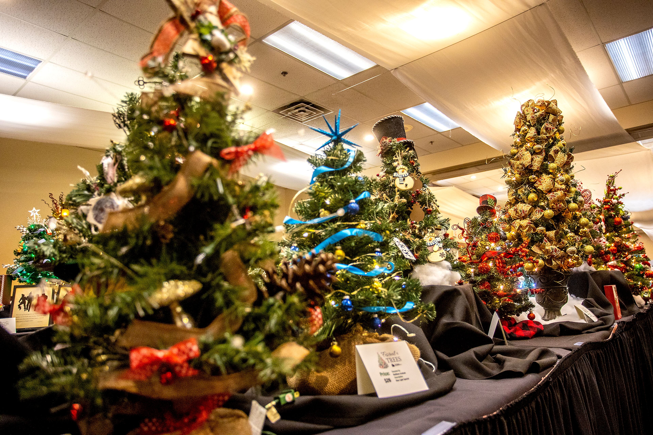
Okay, and how long is the star tree topper at pixel (335, 132)? In cm, please. Roughly 11.8cm at its longest.
Need to know how long the large pinecone is before moving on. In cm, please. About 9.7cm.
What's larger, the metal urn planter or the red bow at pixel (163, 358)? The bigger one is the metal urn planter.
6.6cm wide hole, the white price card at pixel (387, 370) pass or not no
